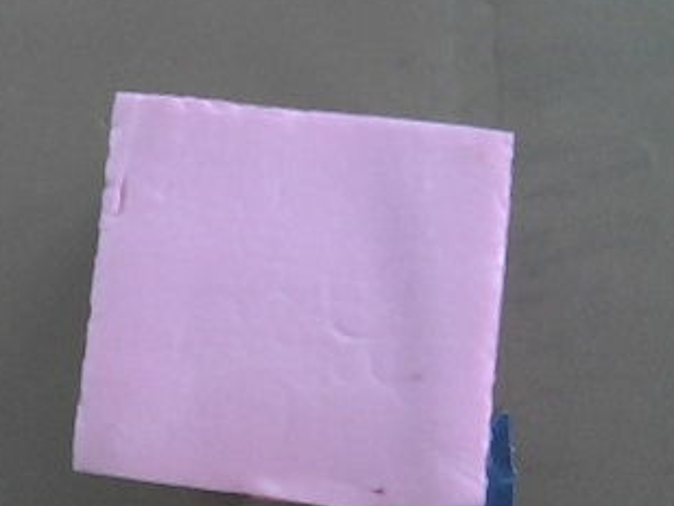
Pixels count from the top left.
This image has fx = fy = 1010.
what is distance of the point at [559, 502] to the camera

8.8 inches

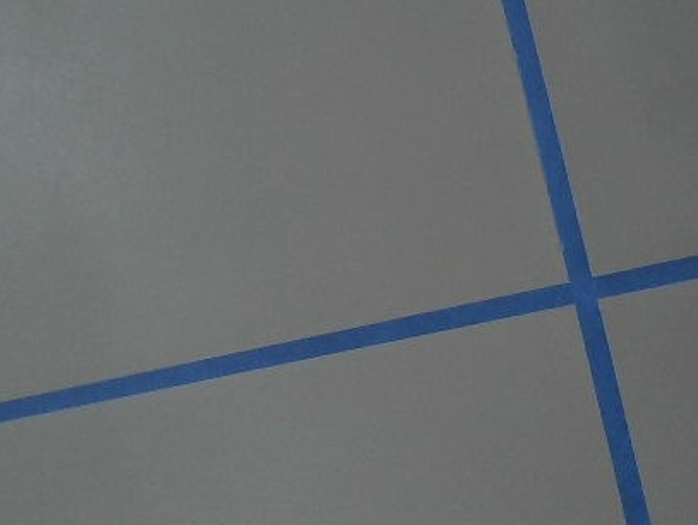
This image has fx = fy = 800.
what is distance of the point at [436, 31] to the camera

14.8 inches

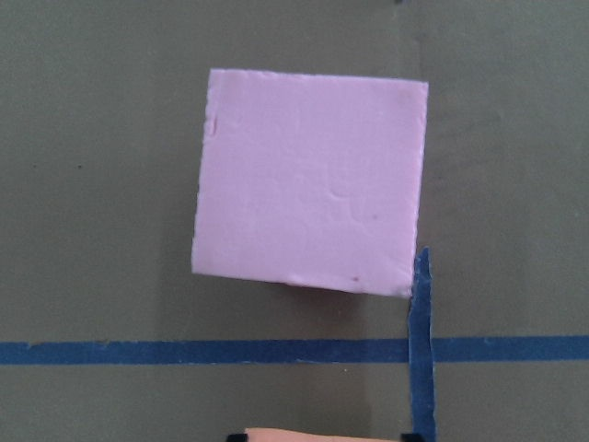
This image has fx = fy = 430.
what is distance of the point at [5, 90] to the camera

7.8 inches

